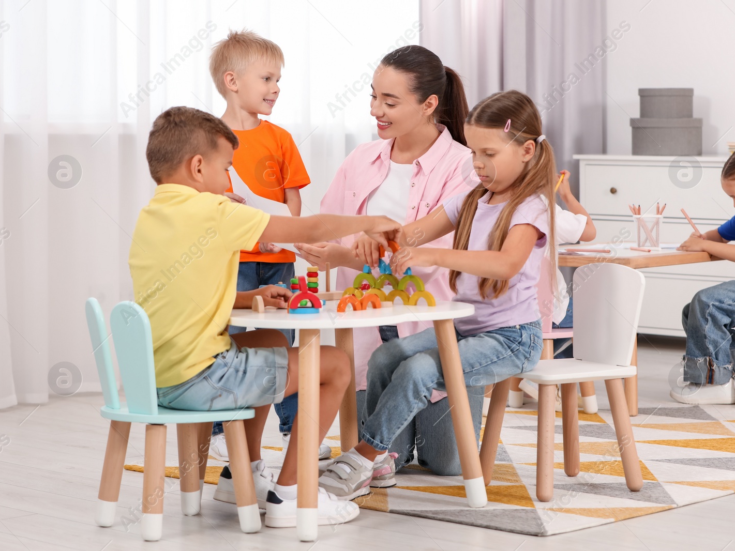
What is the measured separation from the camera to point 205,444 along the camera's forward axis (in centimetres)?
431

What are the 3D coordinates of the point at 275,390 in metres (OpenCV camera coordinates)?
(-0.20, 0.25, 3.86)

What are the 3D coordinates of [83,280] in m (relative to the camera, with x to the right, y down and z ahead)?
(-1.12, 0.02, 6.94)

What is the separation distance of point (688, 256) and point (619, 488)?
1812 millimetres

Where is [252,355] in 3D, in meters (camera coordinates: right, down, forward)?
(-0.25, 0.18, 3.86)

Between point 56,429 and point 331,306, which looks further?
point 56,429

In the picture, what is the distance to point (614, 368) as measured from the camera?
443 centimetres

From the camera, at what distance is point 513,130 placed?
4.32m

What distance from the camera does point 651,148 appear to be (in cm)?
918

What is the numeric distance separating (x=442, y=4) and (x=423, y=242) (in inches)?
160

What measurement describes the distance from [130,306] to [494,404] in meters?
1.21

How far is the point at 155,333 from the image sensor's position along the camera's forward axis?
378 cm

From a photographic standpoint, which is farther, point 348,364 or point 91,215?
point 91,215

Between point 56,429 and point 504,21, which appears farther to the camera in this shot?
point 504,21

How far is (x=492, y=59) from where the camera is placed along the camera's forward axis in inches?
354

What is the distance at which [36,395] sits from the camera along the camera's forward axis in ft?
21.9

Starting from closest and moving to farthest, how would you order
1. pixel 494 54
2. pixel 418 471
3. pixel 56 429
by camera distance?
pixel 418 471, pixel 56 429, pixel 494 54

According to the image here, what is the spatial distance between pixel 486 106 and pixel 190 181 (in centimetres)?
83

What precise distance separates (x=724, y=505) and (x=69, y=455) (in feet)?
6.69

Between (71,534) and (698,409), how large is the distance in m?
3.14

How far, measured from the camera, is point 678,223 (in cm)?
872

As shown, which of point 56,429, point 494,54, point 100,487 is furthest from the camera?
point 494,54

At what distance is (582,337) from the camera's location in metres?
4.71
